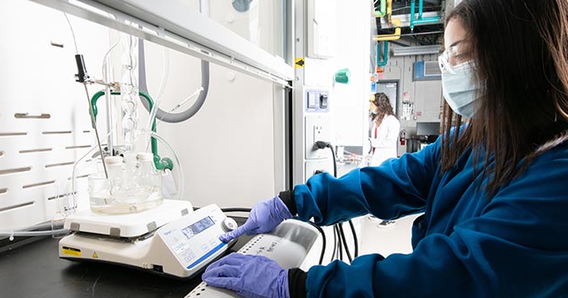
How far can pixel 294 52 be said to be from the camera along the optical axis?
1.48 m

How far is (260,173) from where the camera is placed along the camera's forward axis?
56.6 inches

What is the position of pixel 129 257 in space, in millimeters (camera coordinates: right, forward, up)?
(-330, 708, -231)

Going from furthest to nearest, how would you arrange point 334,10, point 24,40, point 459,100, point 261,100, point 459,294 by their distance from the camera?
point 334,10 → point 261,100 → point 24,40 → point 459,100 → point 459,294

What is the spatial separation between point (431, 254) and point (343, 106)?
5.88 feet

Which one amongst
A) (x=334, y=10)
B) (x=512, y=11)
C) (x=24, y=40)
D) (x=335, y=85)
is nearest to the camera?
(x=512, y=11)

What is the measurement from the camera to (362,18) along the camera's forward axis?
2.23 meters

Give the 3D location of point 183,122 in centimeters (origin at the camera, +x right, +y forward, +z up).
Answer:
(-45, 150, 12)

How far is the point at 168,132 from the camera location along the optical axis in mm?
1521

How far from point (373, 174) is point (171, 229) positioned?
614 mm

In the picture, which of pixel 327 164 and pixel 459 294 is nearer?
pixel 459 294

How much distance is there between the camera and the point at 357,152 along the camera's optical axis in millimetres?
2501

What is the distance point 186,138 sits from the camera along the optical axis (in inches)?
59.2

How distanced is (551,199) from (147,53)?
1469 mm

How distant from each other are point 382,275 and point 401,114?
669 cm

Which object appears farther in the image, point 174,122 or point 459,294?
point 174,122

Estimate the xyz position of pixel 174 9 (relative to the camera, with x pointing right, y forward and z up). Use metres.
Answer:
(-0.21, 0.64, 0.26)

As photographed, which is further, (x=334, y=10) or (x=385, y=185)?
(x=334, y=10)

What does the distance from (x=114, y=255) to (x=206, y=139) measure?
2.67 ft

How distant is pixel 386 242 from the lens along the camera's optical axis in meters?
3.37

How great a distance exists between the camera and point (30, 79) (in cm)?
102

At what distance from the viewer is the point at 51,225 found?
3.38 feet

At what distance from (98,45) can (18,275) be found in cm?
88
